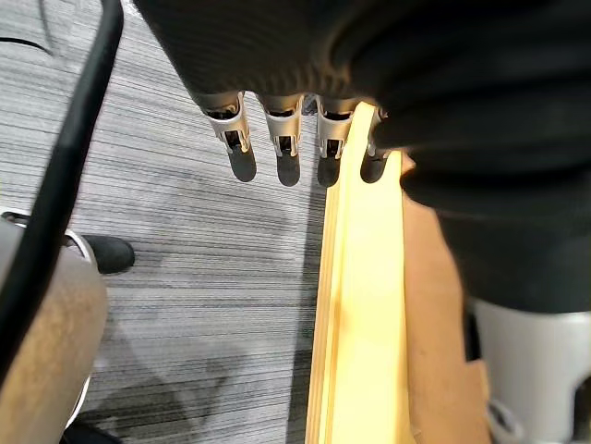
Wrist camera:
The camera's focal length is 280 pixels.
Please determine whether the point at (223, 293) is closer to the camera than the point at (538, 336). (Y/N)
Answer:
N
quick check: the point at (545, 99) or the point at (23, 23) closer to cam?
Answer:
the point at (545, 99)
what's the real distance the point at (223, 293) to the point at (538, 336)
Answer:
0.561 metres
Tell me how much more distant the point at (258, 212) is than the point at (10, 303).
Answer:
0.539 metres
